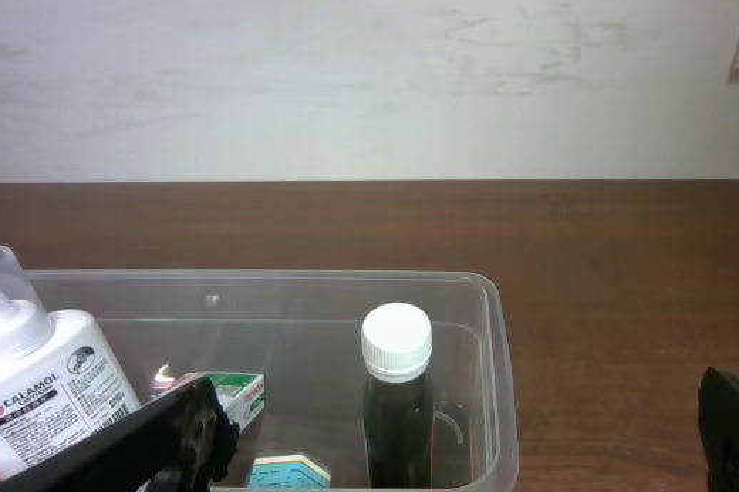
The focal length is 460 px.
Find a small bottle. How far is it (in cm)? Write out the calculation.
Pixel: (398, 413)
Endpoints: (364, 396), (432, 395)
Size in pixels = √((432 - 364)² + (396 - 395)²) = 68 px
Actual size ≈ 3.1 cm
Distance = focal length × actual size / size in pixels = 460 × 3.1 / 68 = 21.0 cm
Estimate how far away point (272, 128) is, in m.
0.61
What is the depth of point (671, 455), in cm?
26.8
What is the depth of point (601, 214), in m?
0.53
